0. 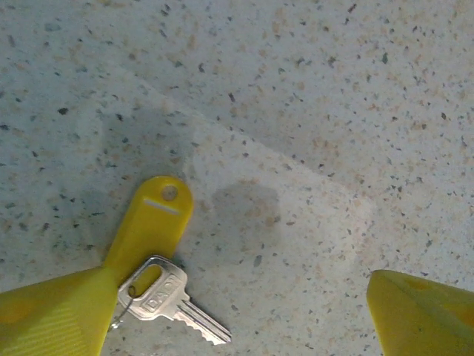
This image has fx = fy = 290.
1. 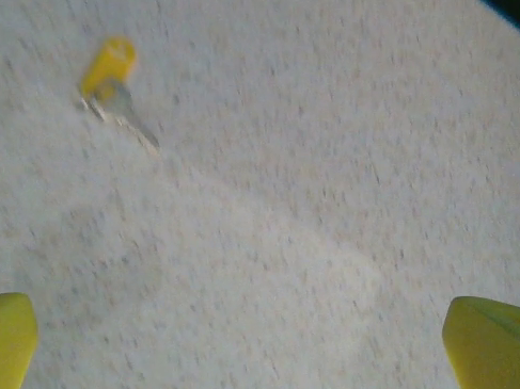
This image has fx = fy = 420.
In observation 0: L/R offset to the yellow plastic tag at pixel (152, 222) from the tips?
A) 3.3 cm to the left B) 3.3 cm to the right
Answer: A
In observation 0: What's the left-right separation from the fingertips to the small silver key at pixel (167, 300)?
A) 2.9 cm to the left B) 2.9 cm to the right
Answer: A
